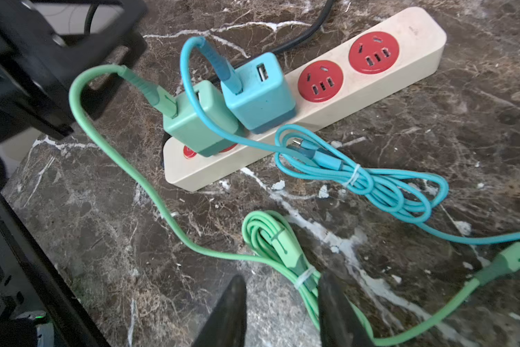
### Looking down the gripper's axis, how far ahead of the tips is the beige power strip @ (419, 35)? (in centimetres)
13.0 cm

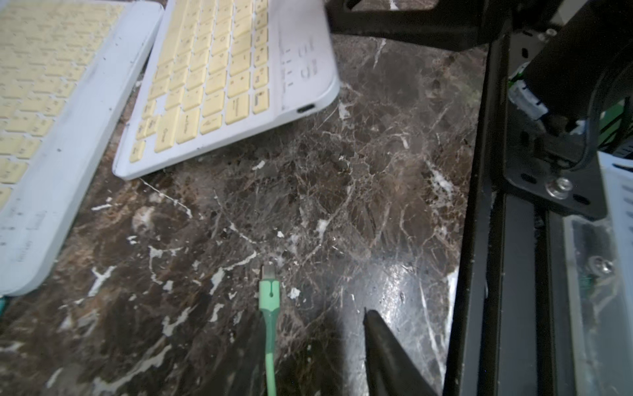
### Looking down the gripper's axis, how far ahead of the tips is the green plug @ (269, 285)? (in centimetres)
2.6 cm

